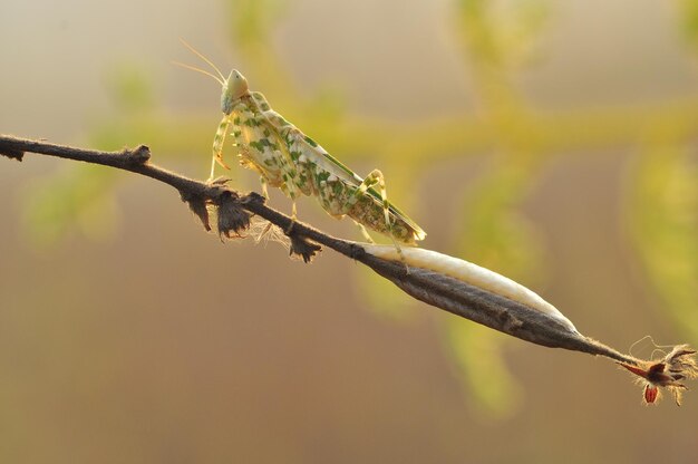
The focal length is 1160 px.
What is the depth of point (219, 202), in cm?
12.8
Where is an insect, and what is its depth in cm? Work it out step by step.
Pixel: (300, 162)
Edges: (177, 64), (414, 242)
Span in pixels = √((414 − 177)² + (242 − 64)²) = 296 px
Physical span ≈ 4.3 cm
Distance from the camera = focal length × physical span ÷ span in pixels = 1160 × 4.3 ÷ 296 = 16.9 cm
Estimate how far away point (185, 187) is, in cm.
12.5
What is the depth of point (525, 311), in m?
0.118
